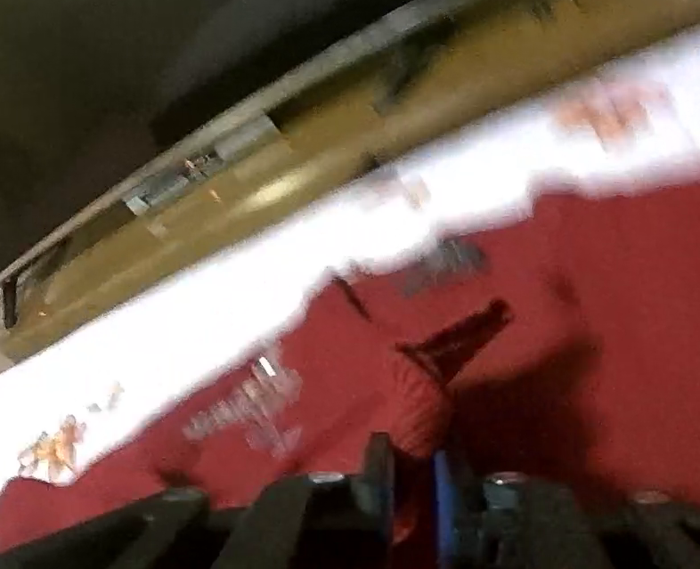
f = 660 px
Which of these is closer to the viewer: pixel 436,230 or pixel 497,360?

pixel 497,360

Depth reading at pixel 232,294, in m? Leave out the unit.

0.424

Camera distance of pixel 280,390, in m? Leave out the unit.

0.311

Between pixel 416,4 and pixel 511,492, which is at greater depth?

pixel 416,4

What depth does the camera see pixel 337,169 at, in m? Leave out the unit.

0.744

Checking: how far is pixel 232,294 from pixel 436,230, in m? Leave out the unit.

0.151

